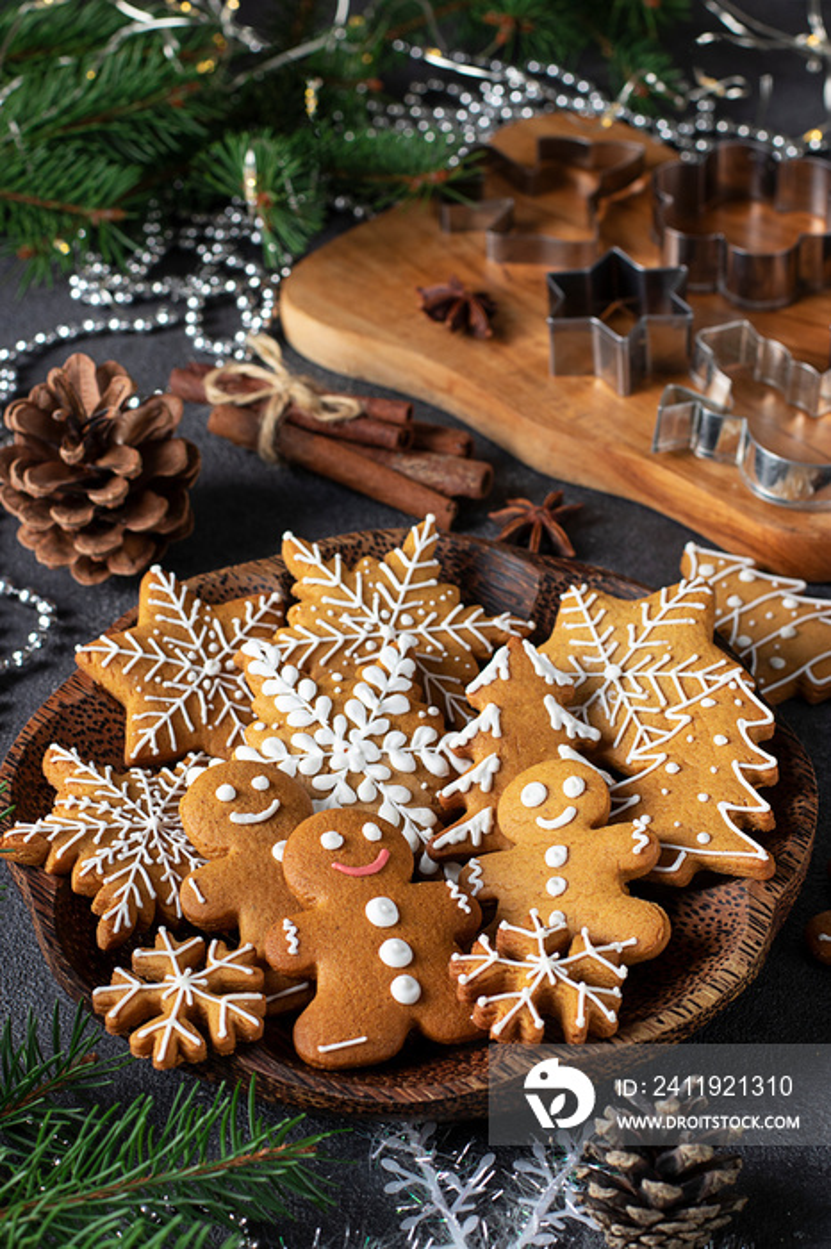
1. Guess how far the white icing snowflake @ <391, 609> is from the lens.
49.3 cm.
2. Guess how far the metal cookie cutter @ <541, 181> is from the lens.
69.0 cm.
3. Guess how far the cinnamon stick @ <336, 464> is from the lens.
59.2 cm.
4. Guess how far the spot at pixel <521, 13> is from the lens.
72.7 cm.
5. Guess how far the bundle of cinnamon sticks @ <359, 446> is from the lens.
59.7 cm.
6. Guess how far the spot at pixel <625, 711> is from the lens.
47.1 cm.
